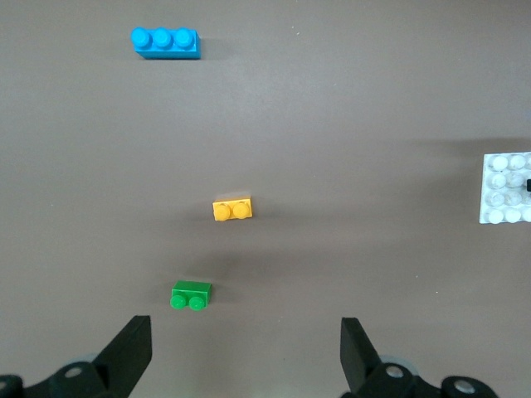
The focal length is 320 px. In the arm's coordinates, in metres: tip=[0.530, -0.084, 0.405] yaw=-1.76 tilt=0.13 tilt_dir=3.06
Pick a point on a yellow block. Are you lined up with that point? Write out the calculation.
Yellow block: pixel (227, 209)
Where the gripper would land: (258, 188)
Gap right in the image ≈ -0.051 m
Gap up in the image ≈ -0.026 m
Image right, in the arm's axes = (cos(yaw), sin(yaw)) = (cos(-1.76), sin(-1.76)) = (-0.188, -0.982)
Image up, in the arm's axes = (-sin(yaw), cos(yaw)) = (0.982, -0.188)
Move = gap right · image right + gap up · image up = -0.051 · (-0.188, -0.982) + (-0.026) · (0.982, -0.188) = (-0.016, 0.055) m
New position = tip + move = (0.530, -0.084) + (-0.016, 0.055) = (0.514, -0.029) m
Length of the move = √((-0.016)² + 0.055²) = 0.057 m
Lined up (within 0.02 m)? 0.057 ≥ 0.02, so no
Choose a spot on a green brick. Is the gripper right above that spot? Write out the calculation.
Green brick: pixel (188, 293)
Where the gripper would land: (258, 188)
Gap right in the image ≈ -0.125 m
Gap up in the image ≈ -0.176 m
Image right, in the arm's axes = (cos(yaw), sin(yaw)) = (cos(-1.76), sin(-1.76)) = (-0.188, -0.982)
Image up, in the arm's axes = (-sin(yaw), cos(yaw)) = (0.982, -0.188)
Move = gap right · image right + gap up · image up = -0.125 · (-0.188, -0.982) + (-0.176) · (0.982, -0.188) = (-0.149, 0.156) m
New position = tip + move = (0.530, -0.084) + (-0.149, 0.156) = (0.381, 0.072) m
Length of the move = √((-0.149)² + 0.156²) = 0.216 m
Lined up (within 0.02 m)? 0.216 ≥ 0.02, so no
